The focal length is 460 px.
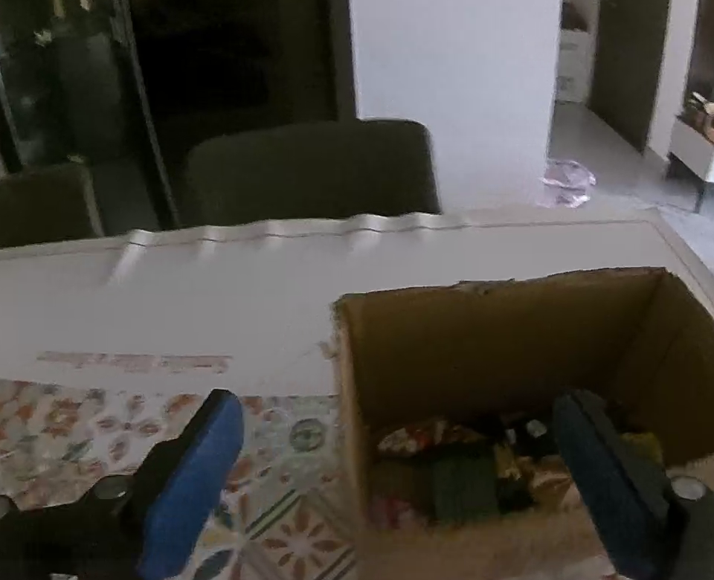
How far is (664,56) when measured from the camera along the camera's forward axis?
1880 millimetres

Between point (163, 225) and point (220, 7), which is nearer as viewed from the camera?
point (220, 7)

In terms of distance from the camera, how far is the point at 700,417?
23.0 cm

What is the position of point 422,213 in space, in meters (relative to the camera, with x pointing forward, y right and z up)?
(0.640, 0.093, 0.109)

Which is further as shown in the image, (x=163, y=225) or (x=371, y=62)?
(x=163, y=225)

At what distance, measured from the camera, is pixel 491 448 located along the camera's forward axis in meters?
0.307

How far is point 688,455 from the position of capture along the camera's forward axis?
0.792 feet

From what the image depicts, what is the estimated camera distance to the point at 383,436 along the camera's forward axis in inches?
13.34

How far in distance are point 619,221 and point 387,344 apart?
18.41 inches

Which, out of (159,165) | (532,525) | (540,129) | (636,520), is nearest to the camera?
(636,520)

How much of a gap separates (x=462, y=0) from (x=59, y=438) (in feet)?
4.188

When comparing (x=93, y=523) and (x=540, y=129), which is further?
(x=540, y=129)

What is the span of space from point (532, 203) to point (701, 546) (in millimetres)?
1550

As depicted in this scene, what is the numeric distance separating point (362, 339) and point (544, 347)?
0.129 metres

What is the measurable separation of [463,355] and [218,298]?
0.321 meters

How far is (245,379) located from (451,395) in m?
0.201

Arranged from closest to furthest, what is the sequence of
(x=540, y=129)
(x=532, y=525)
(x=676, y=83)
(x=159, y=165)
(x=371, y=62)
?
(x=532, y=525) → (x=371, y=62) → (x=540, y=129) → (x=159, y=165) → (x=676, y=83)

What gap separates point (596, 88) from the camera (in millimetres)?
2820

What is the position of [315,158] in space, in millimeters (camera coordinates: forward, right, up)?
(625, -60, 184)

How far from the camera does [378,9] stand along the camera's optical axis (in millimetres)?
1058

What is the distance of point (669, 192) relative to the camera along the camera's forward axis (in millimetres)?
1999

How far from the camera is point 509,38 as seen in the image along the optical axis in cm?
109.7

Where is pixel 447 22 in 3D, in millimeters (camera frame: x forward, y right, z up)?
(1079, 234, 730)
